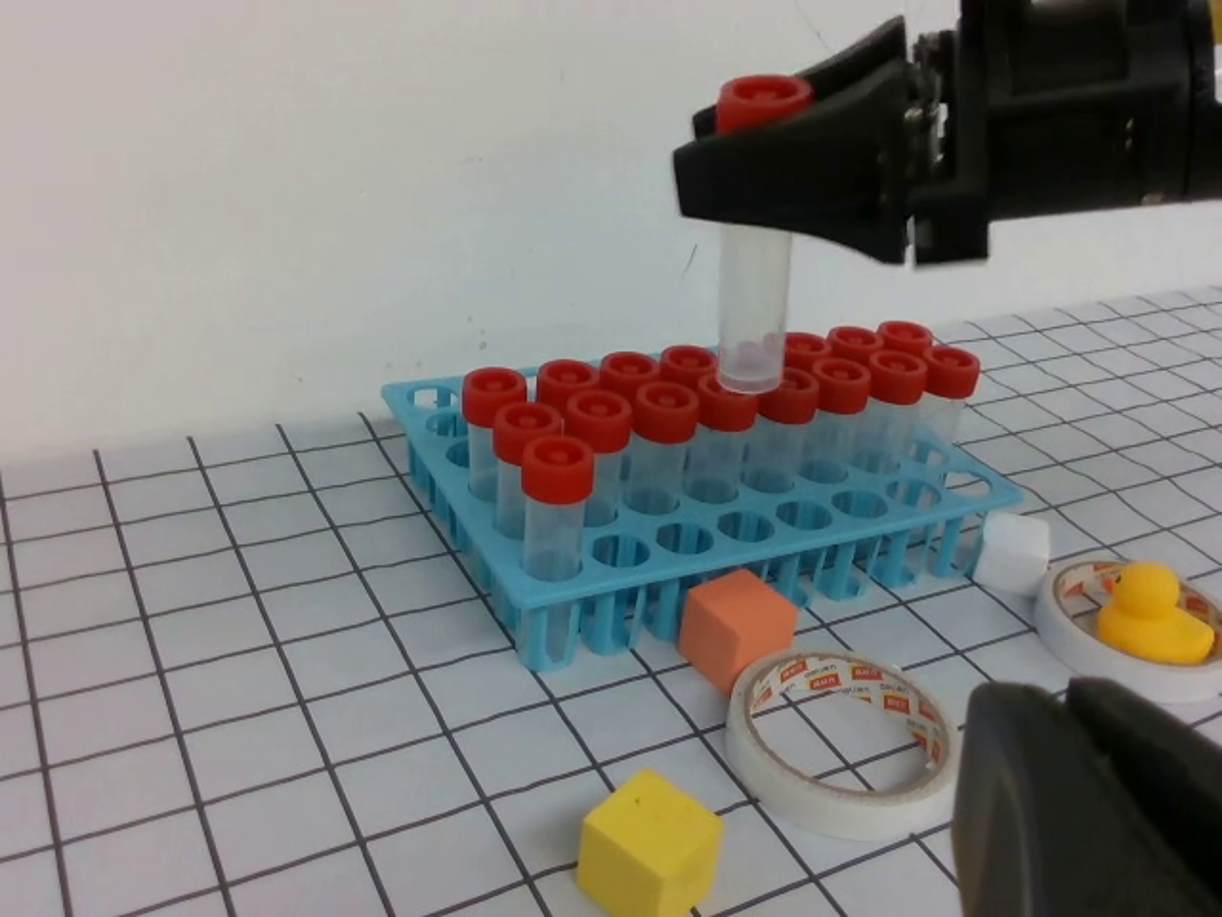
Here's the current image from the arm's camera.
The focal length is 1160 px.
Is the orange cube near (736,619) narrower than 0.02 m or not?
(A) Yes (B) No
Answer: B
Given that the test tube near (493,386) won't move, must the blue rack near (850,520) go left or right to reach it?
(A) right (B) left
Answer: B
For the yellow duck near (1142,621) to reach the test tube near (493,386), which vertical direction in the image does it need to move?
(A) down (B) up
Answer: B
quick one: does the orange cube near (736,619) move right or left to get to the test tube near (493,386)?
(A) left (B) right
Answer: A
To reach the orange cube near (736,619), does the yellow duck near (1142,621) need to go left or right, judging by the image?
(A) left (B) right
Answer: A
With the orange cube near (736,619) as the reference, is the test tube near (493,386) down or up on screen?
(A) down (B) up
Answer: B
